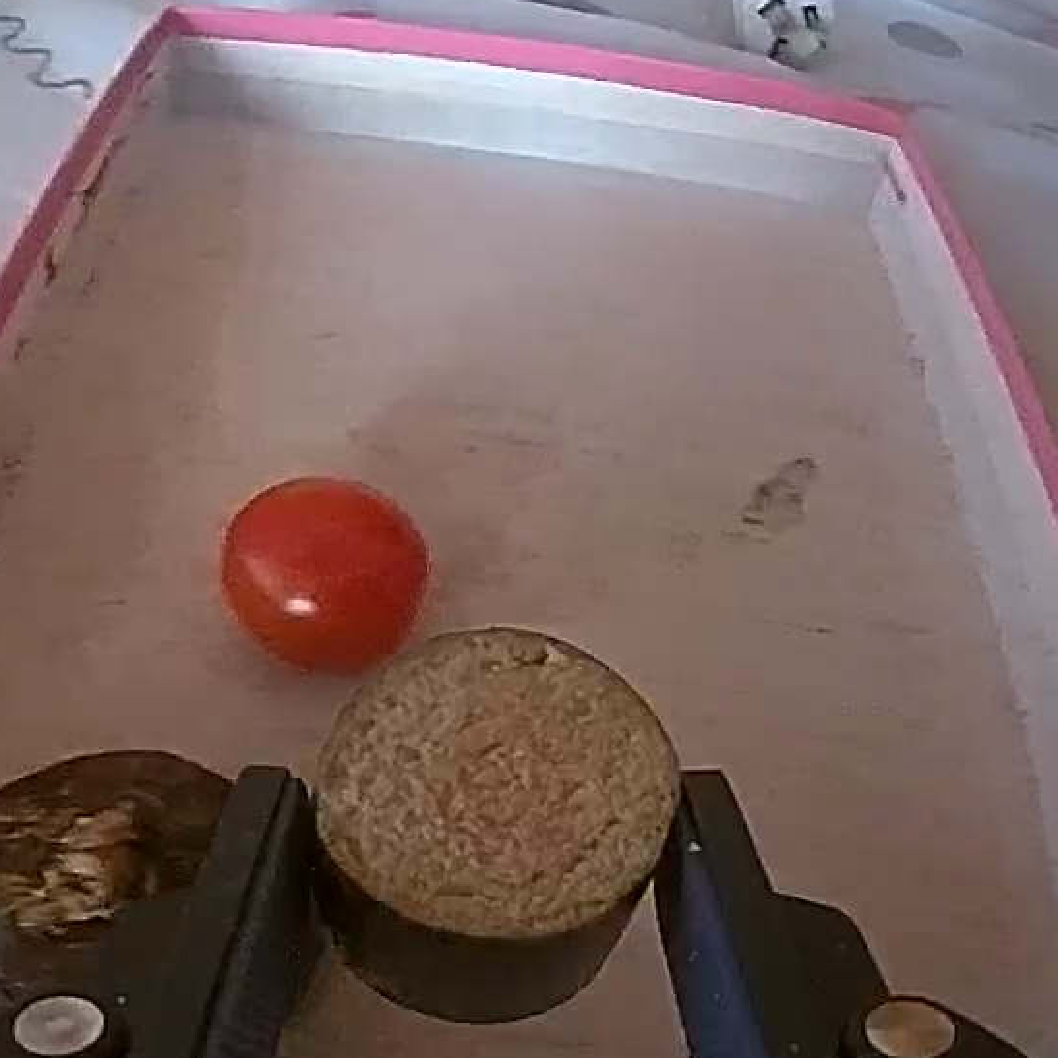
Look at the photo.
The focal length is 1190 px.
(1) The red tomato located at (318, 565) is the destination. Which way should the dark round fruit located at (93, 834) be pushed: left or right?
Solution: right
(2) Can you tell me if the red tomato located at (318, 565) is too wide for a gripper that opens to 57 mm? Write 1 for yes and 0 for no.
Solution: 0
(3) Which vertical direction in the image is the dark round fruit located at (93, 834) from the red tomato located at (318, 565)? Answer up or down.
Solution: down
